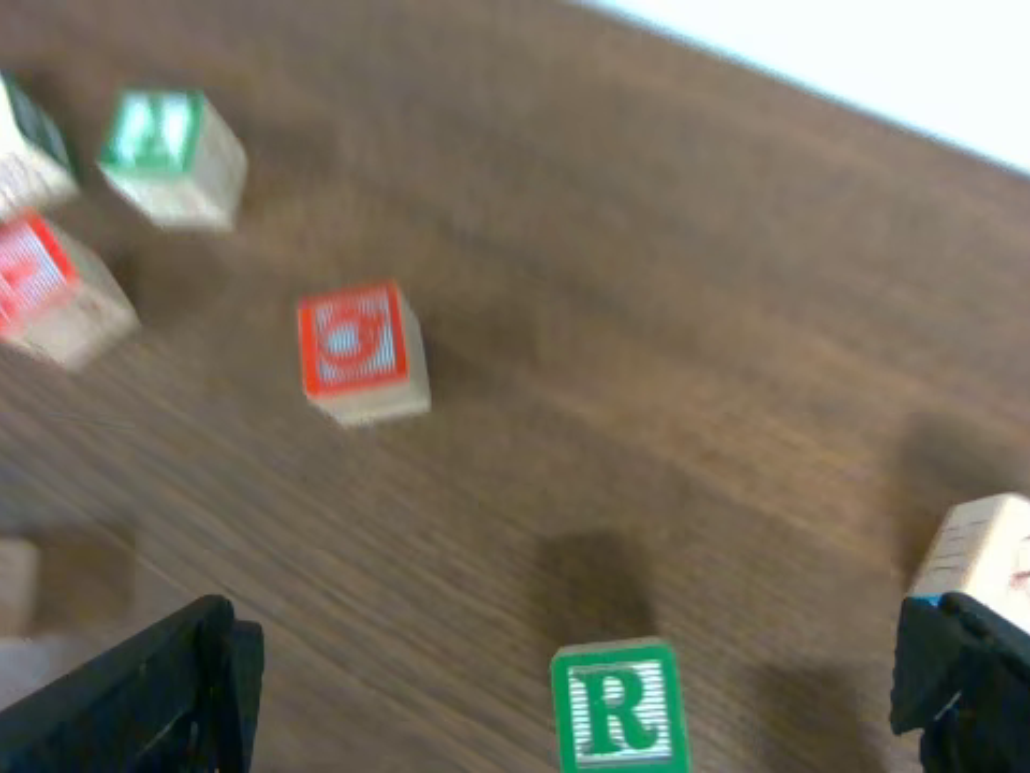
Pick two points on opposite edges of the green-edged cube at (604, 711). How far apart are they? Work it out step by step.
Actual size ≈ 3.0 cm
Opposite edges: (557, 717), (681, 703)
Size in pixels = √((681 - 557)² + (717 - 703)²) = 125 px
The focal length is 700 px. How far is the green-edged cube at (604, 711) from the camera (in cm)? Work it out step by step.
Distance = focal length · actual size / size in pixels = 700 · 3.0 / 125 = 16.8 cm
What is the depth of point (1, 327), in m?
0.21
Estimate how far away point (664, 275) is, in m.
0.23
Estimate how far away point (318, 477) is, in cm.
21.9
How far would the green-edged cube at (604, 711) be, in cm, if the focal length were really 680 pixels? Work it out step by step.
Distance = focal length · actual size / size in pixels = 680 · 3.0 / 125 = 16.3 cm
